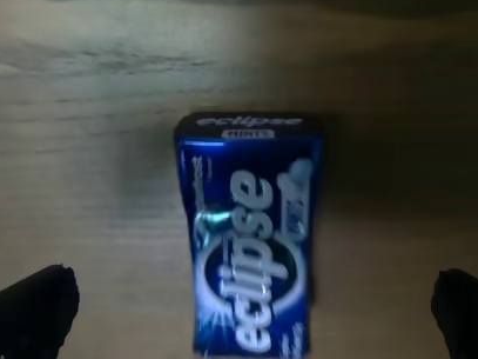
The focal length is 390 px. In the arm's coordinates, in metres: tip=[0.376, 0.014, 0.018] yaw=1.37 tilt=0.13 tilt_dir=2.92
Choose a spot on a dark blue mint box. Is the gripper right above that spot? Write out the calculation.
Dark blue mint box: at (249, 153)
Going straight down, the gripper lands at: (260, 251)
Gap right in the image ≈ -0.004 m
Gap up in the image ≈ 0.029 m
Image right, in the arm's axes = (cos(yaw), sin(yaw)) = (cos(1.37), sin(1.37)) = (0.199, 0.980)
Image up, in the arm's axes = (-sin(yaw), cos(yaw)) = (-0.980, 0.199)
Move = gap right · image right + gap up · image up = -0.004 · (0.199, 0.980) + 0.029 · (-0.980, 0.199) = (-0.029, 0.002) m
New position = tip + move = (0.376, 0.014) + (-0.029, 0.002) = (0.347, 0.016) m
Distance to move = √((-0.029)² + 0.002²) = 0.029 m
Lined up (within 0.02 m)? 0.029 ≥ 0.02, so no
